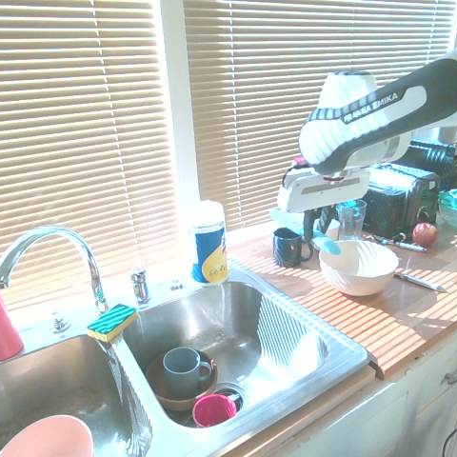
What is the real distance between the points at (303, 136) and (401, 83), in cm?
17.0
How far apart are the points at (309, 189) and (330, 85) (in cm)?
19.2
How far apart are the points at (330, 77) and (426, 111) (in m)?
0.259
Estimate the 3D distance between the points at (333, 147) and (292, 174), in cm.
17.3
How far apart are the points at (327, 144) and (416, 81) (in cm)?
14.5
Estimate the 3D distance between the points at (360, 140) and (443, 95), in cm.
11.4
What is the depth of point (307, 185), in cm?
71.2
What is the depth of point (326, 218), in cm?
79.3
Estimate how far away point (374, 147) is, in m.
0.555
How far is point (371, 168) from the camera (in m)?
0.734
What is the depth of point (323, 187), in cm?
72.9
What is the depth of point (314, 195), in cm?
73.0
